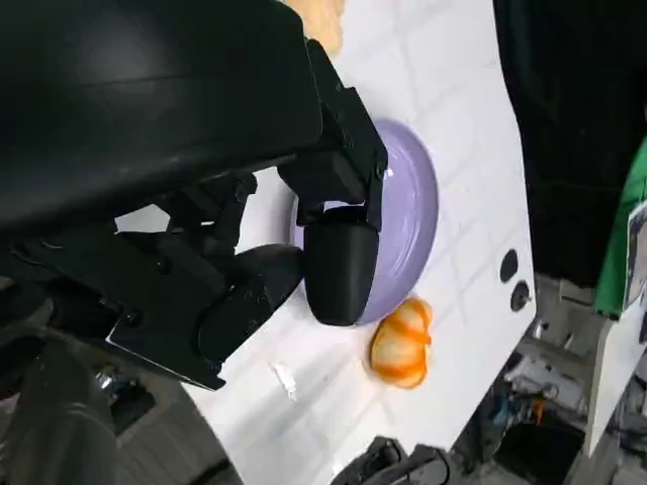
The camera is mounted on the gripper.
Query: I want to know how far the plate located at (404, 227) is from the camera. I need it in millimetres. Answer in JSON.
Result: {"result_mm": 440}
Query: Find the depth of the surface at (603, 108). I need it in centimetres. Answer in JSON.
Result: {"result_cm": 72.4}
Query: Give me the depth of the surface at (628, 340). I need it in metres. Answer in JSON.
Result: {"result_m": 1.146}
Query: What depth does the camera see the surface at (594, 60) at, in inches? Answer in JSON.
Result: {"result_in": 27.3}
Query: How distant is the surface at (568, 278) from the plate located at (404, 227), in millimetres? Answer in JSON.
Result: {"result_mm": 727}
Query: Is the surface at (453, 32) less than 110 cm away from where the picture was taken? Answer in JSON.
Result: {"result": true}
